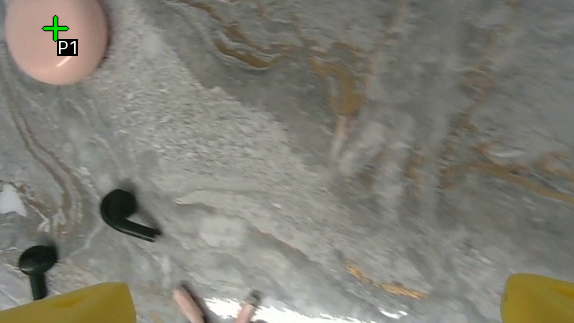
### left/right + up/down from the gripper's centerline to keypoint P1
4.6 in to the left / 1.9 in up

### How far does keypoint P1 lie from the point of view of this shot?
6.7 in

